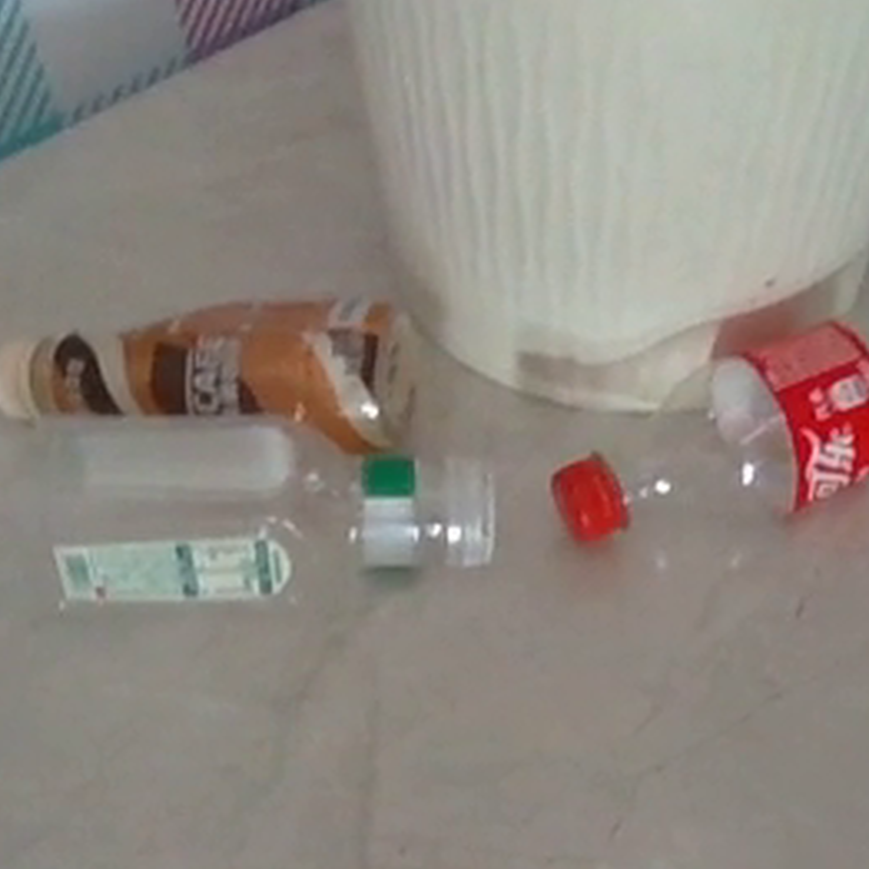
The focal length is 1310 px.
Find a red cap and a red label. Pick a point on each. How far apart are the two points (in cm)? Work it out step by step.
Red cap: pixel (588, 489), depth: about 48.3 cm
Red label: pixel (830, 389), depth: about 48.8 cm
Gap in the image plane: about 9.8 cm
Depth gap = 48.8 - 48.3 = 0.5 cm
Distance = sqrt(gap in the image plane^2 + depth gap^2) = sqrt(9.8^2 + 0.5^2) = 9.8 cm
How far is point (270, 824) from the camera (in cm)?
42.4
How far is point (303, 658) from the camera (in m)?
0.466
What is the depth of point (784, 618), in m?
0.489
